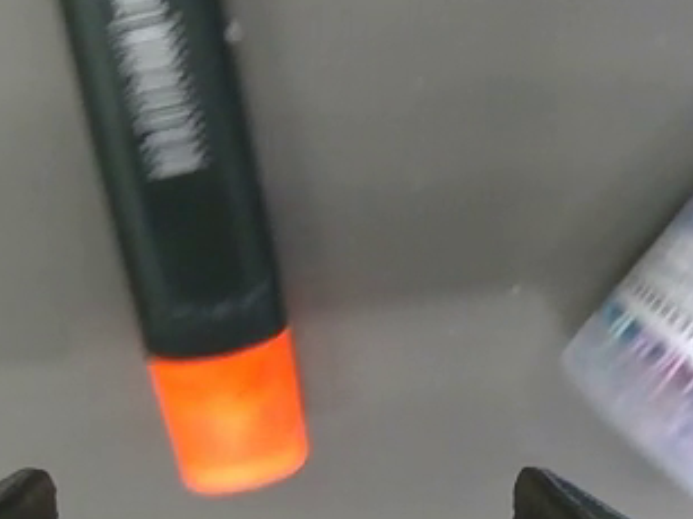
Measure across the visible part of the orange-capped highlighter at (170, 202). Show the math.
Real size ≈ 2.6 cm
Endpoints: (111, 216), (261, 183)
Apparent size = √((261 − 111)² + (216 − 183)²) = 154 px
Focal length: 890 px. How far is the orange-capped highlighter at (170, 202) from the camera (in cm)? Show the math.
Distance from the camera = focal length × real size / apparent size = 890 × 2.6 / 154 = 15.0 cm
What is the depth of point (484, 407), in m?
0.204
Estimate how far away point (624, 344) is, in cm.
16.5
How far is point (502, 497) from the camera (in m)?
0.221
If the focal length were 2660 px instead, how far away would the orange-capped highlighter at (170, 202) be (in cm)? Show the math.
Distance from the camera = focal length × real size / apparent size = 2660 × 2.6 / 154 = 44.9 cm
